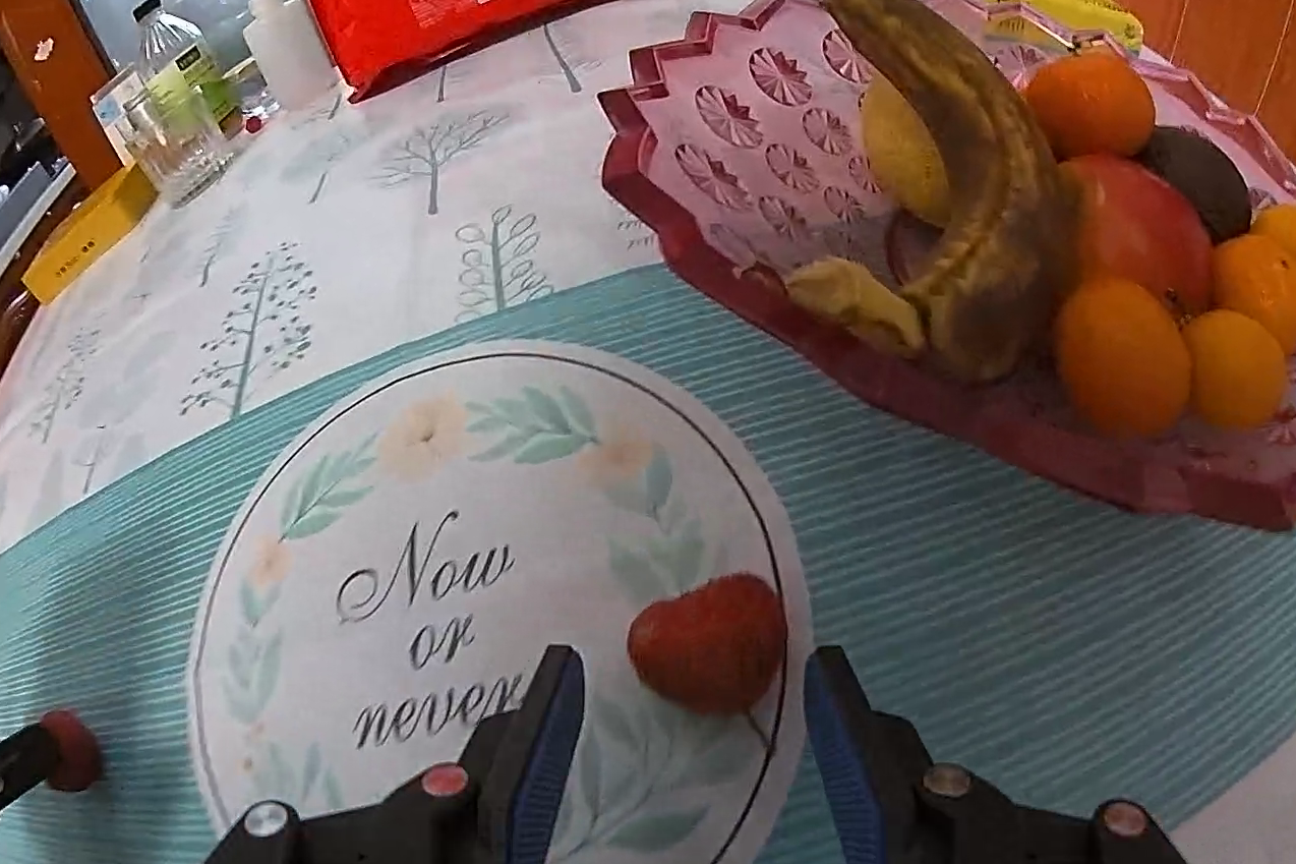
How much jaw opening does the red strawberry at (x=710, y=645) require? I'd estimate 3 centimetres.
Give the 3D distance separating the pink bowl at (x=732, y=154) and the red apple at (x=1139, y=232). I get 13 centimetres.
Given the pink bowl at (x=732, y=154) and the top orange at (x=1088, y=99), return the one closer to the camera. The top orange is closest.
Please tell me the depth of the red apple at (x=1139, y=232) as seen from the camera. 12 centimetres from the camera.
